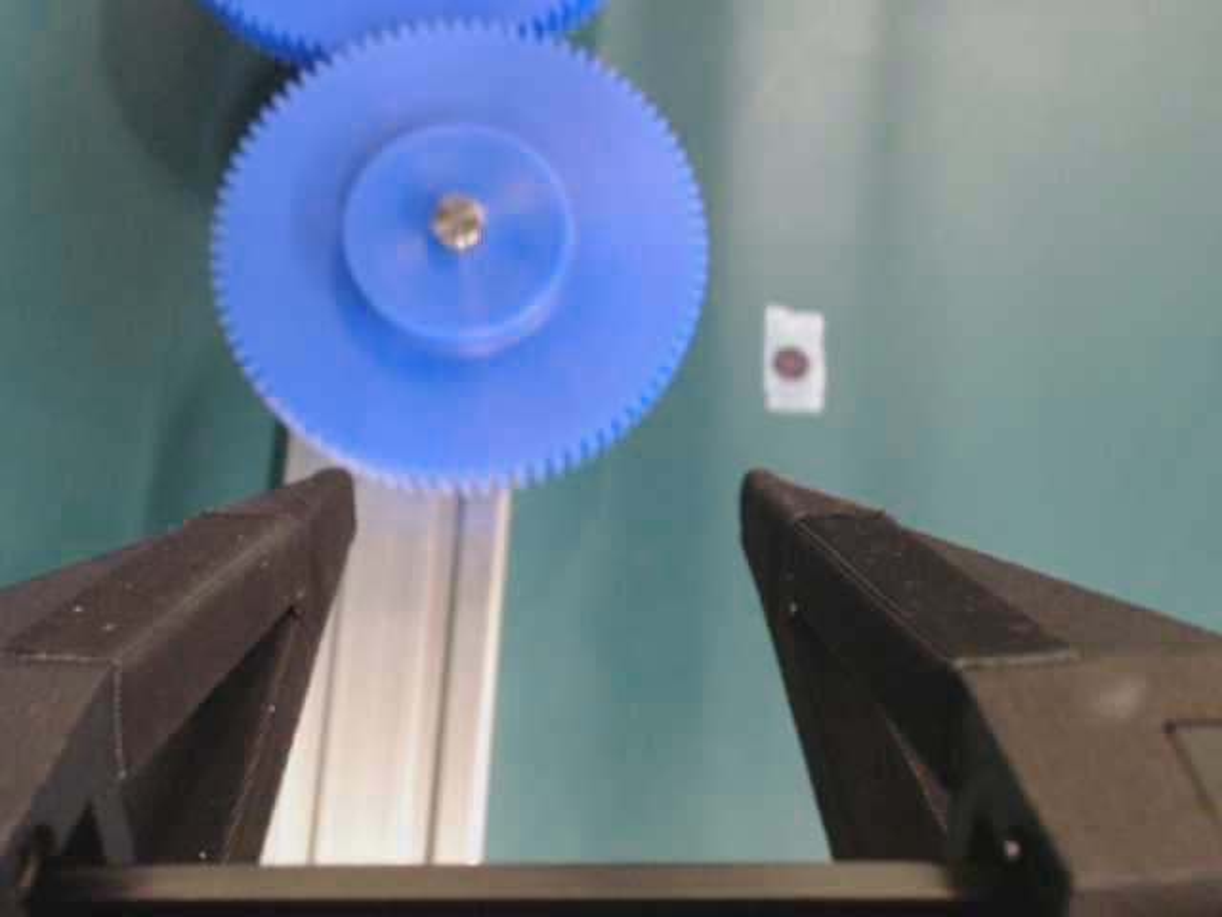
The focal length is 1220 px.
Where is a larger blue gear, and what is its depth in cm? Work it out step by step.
Position in the image: (440, 367)
Edges: (214, 258), (705, 258)
Size in the image = 705 - 214 = 491 px
Actual size ≈ 12.2 cm
Distance = focal length * actual size / size in the image = 1220 * 12.2 / 491 = 30.3 cm
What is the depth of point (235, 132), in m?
0.382
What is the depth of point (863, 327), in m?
0.373
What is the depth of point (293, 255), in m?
0.299
